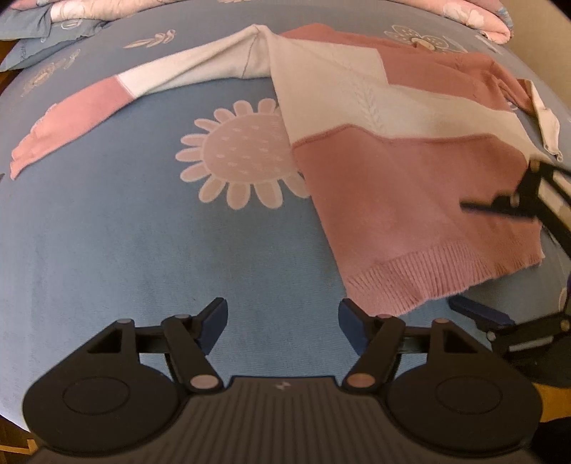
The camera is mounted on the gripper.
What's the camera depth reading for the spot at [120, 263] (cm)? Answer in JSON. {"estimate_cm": 20}
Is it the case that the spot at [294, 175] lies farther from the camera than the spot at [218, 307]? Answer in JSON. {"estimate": true}
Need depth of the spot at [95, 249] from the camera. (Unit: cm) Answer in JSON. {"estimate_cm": 20}
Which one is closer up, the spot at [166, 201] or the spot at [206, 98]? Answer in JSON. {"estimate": "spot at [166, 201]"}
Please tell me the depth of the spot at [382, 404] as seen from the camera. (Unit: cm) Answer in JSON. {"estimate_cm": 5}
